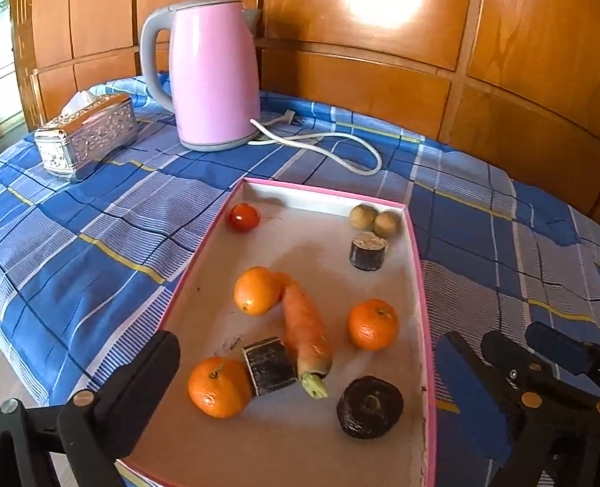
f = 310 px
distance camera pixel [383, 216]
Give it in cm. 31.3
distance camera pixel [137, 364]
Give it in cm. 8.2
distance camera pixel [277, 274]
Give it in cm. 24.5
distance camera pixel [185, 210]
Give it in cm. 33.6
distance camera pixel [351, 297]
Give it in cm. 26.0
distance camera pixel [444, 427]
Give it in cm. 17.5
